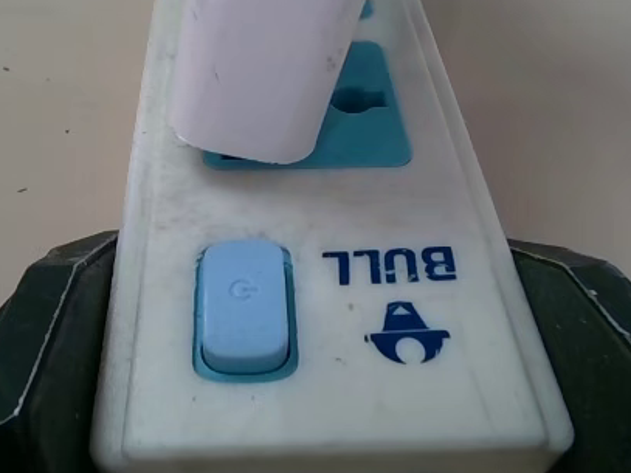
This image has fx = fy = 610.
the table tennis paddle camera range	not visible
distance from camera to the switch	7.7 centimetres
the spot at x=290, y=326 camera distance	7.9 centimetres
